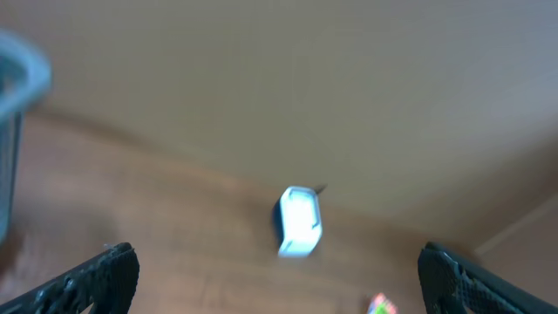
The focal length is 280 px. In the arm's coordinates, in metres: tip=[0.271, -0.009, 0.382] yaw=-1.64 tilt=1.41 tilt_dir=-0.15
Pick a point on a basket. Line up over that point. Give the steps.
Basket: pixel (23, 64)
Spot straight below the gripper: below the image
Gap right in the image ≈ -0.233 m
Gap up in the image ≈ 0.230 m
Image right, in the arm's axes = (cos(yaw), sin(yaw)) = (cos(-1.64), sin(-1.64)) = (-0.069, -0.998)
Image up, in the arm's axes = (-sin(yaw), cos(yaw)) = (0.998, -0.069)
Move = gap right × image right + gap up × image up = -0.233 × (-0.069, -0.998) + 0.230 × (0.998, -0.069) = (0.246, 0.217) m
Goal = tip + move = (0.271, -0.009) + (0.246, 0.217) = (0.517, 0.208) m
Length of the move = √(0.246² + 0.217²) = 0.328 m
Lined up before the move (within 0.02 m)? 0.328 ≥ 0.02, so no
